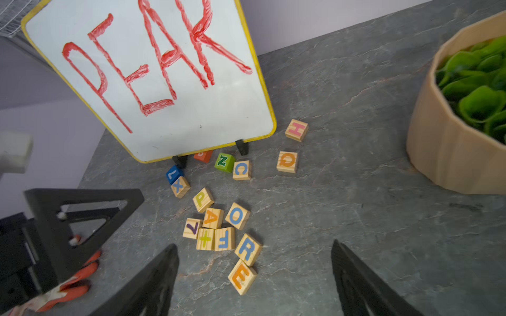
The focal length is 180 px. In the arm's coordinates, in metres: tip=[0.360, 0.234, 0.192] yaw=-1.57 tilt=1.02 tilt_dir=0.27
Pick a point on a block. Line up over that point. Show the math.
Block: pixel (241, 277)
Where the gripper would land: (306, 257)
Gap right in the picture: about -0.089 m
Gap up in the picture: about -0.024 m
Picture right, in the arm's axes = (cos(yaw), sin(yaw)) = (cos(-1.57), sin(-1.57)) = (0.001, -1.000)
Picture up, in the arm's axes = (-sin(yaw), cos(yaw)) = (1.000, 0.001)
Move = gap right * picture right + gap up * picture up = -0.089 * (0.001, -1.000) + (-0.024) * (1.000, 0.001) = (-0.024, 0.089) m
Goal = tip + move = (0.360, 0.234) + (-0.024, 0.089) = (0.336, 0.323) m
Length of the move = sqrt((-0.024)^2 + 0.089^2) = 0.092 m
Lined up already (within 0.02 m)? 0.092 >= 0.02, so no
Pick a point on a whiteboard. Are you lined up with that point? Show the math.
Whiteboard: pixel (157, 62)
Where the gripper would land: (306, 257)
Gap right in the picture: about -0.162 m
Gap up in the picture: about 0.240 m
Picture right, in the arm's axes = (cos(yaw), sin(yaw)) = (cos(-1.57), sin(-1.57)) = (0.001, -1.000)
Picture up, in the arm's axes = (-sin(yaw), cos(yaw)) = (1.000, 0.001)
Move = gap right * picture right + gap up * picture up = -0.162 * (0.001, -1.000) + 0.240 * (1.000, 0.001) = (0.240, 0.162) m
Goal = tip + move = (0.360, 0.234) + (0.240, 0.162) = (0.600, 0.396) m
Length of the move = sqrt(0.240^2 + 0.162^2) = 0.290 m
Lined up (within 0.02 m)? 0.290 >= 0.02, so no
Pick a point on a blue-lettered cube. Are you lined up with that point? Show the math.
Blue-lettered cube: pixel (174, 172)
Where the gripper would land: (306, 257)
Gap right in the picture: about -0.250 m
Gap up in the picture: about 0.145 m
Picture right, in the arm's axes = (cos(yaw), sin(yaw)) = (cos(-1.57), sin(-1.57)) = (0.001, -1.000)
Picture up, in the arm's axes = (-sin(yaw), cos(yaw)) = (1.000, 0.001)
Move = gap right * picture right + gap up * picture up = -0.250 * (0.001, -1.000) + 0.145 * (1.000, 0.001) = (0.145, 0.250) m
Goal = tip + move = (0.360, 0.234) + (0.145, 0.250) = (0.505, 0.484) m
Length of the move = sqrt(0.145^2 + 0.250^2) = 0.289 m
Lined up (within 0.02 m)? 0.289 >= 0.02, so no
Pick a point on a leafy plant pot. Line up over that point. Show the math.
Leafy plant pot: pixel (459, 157)
Where the gripper would land: (306, 257)
Gap right in the picture: about 0.153 m
Gap up in the picture: about 0.072 m
Picture right, in the arm's axes = (cos(yaw), sin(yaw)) = (cos(-1.57), sin(-1.57)) = (0.001, -1.000)
Picture up, in the arm's axes = (-sin(yaw), cos(yaw)) = (1.000, 0.001)
Move = gap right * picture right + gap up * picture up = 0.153 * (0.001, -1.000) + 0.072 * (1.000, 0.001) = (0.072, -0.153) m
Goal = tip + move = (0.360, 0.234) + (0.072, -0.153) = (0.432, 0.081) m
Length of the move = sqrt(0.072^2 + (-0.153)^2) = 0.169 m
Lined up already (within 0.02 m)? 0.169 >= 0.02, so no
